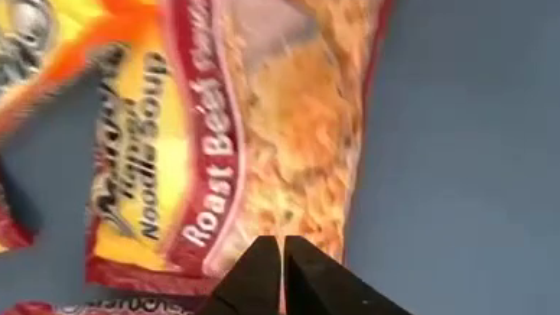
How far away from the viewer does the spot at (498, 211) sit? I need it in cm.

The depth is 17.6 cm.

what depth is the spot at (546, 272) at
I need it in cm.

I'd estimate 17.8 cm.

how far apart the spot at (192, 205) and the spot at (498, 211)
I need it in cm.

About 11.1 cm.

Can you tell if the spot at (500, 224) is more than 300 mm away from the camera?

Nope.

